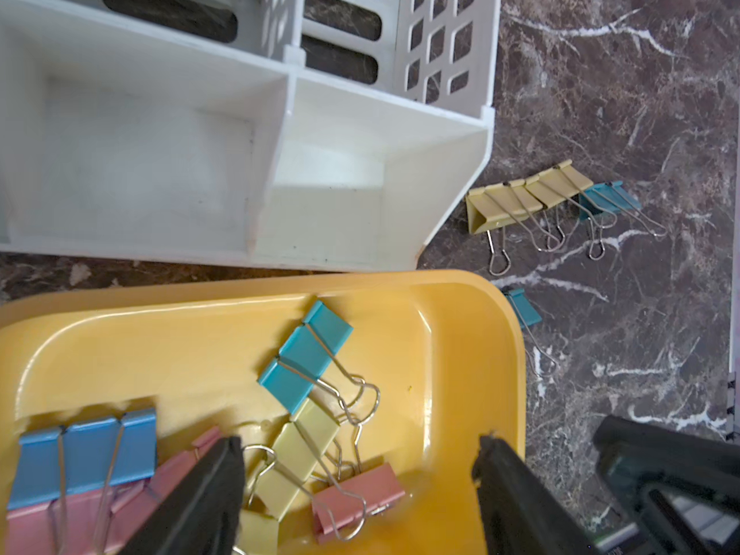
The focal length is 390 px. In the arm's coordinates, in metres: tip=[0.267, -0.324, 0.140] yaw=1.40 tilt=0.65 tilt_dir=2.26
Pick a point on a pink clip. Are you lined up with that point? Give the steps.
Pink clip: pixel (378, 486)
Where the gripper would land, going straight down: (257, 345)
Gap right in the picture ≈ 0.068 m
Gap up in the picture ≈ -0.081 m
Picture right, in the arm's axes = (cos(yaw), sin(yaw)) = (cos(1.40), sin(1.40)) = (0.170, 0.985)
Picture up, in the arm's axes = (-sin(yaw), cos(yaw)) = (-0.985, 0.170)
Move = gap right × picture right + gap up × picture up = 0.068 × (0.170, 0.985) + (-0.081) × (-0.985, 0.170) = (0.091, 0.053) m
Goal = tip + move = (0.267, -0.324) + (0.091, 0.053) = (0.358, -0.271) m
Distance to move = √(0.091² + 0.053²) = 0.105 m
Lined up (within 0.02 m)? 0.105 ≥ 0.02, so no
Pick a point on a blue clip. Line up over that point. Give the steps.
Blue clip: pixel (37, 466)
Where the gripper would land, going straight down: (257, 345)
Gap right in the picture ≈ -0.089 m
Gap up in the picture ≈ -0.035 m
Picture right, in the arm's axes = (cos(yaw), sin(yaw)) = (cos(1.40), sin(1.40)) = (0.170, 0.985)
Picture up, in the arm's axes = (-sin(yaw), cos(yaw)) = (-0.985, 0.170)
Move = gap right × picture right + gap up × picture up = -0.089 × (0.170, 0.985) + (-0.035) × (-0.985, 0.170) = (0.019, -0.094) m
Goal = tip + move = (0.267, -0.324) + (0.019, -0.094) = (0.286, -0.418) m
Distance to move = √(0.019² + (-0.094)²) = 0.096 m
Lined up already (within 0.02 m)? 0.096 ≥ 0.02, so no
